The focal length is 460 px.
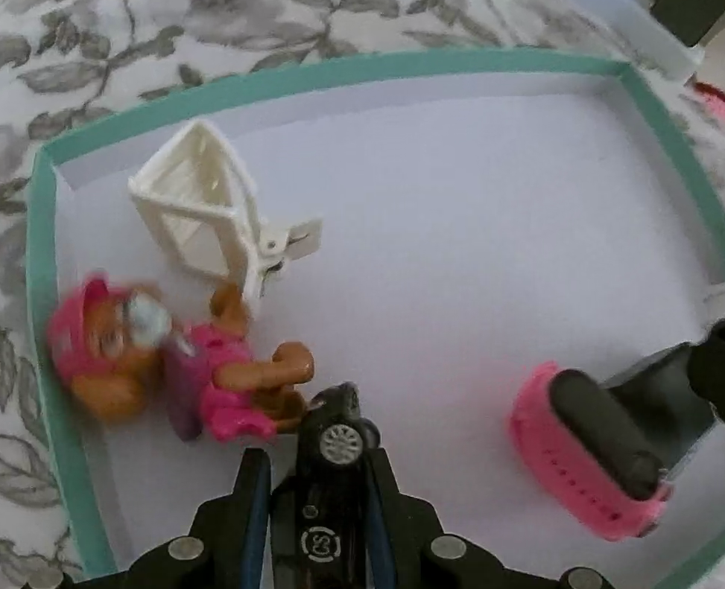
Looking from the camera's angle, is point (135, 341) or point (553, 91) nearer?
point (135, 341)

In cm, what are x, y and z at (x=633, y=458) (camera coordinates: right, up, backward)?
(7.3, -4.0, -10.0)

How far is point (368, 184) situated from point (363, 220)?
0.02 meters

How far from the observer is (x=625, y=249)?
7.29 inches

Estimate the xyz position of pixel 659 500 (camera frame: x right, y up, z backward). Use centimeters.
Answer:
(8.9, -5.6, -10.3)

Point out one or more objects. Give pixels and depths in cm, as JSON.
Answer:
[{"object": "black toy car", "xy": [323, 520], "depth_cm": 9.6}, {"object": "teal-rimmed white tray", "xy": [44, 252], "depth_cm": 12.7}, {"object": "pink watch", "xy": [588, 467], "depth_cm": 10.8}]

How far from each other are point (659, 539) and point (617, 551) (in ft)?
0.08

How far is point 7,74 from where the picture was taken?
18.2cm

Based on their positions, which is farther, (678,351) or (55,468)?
(678,351)

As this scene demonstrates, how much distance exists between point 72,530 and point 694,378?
20.7cm

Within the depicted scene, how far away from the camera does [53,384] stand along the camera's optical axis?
0.363ft

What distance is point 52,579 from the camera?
0.05m

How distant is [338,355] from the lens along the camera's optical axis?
14.9 centimetres

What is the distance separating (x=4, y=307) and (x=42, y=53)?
159 mm

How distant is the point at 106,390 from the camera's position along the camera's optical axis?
108 mm

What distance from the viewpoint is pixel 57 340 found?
107 millimetres

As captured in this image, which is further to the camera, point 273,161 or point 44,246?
point 273,161

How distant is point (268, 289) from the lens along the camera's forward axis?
0.15 m
